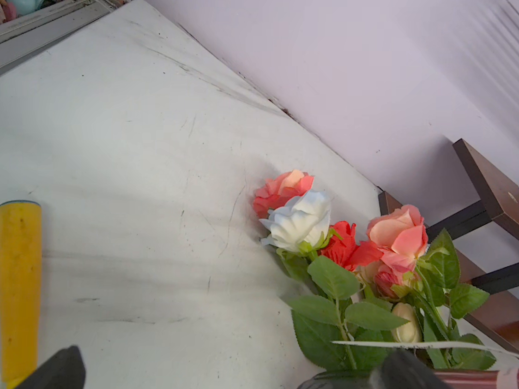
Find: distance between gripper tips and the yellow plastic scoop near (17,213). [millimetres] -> Around 182 mm
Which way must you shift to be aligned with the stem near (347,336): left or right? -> Right
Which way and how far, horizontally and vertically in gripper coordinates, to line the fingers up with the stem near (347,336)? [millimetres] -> Right 104 mm, down 159 mm
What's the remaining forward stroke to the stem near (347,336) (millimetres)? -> Around 141 mm
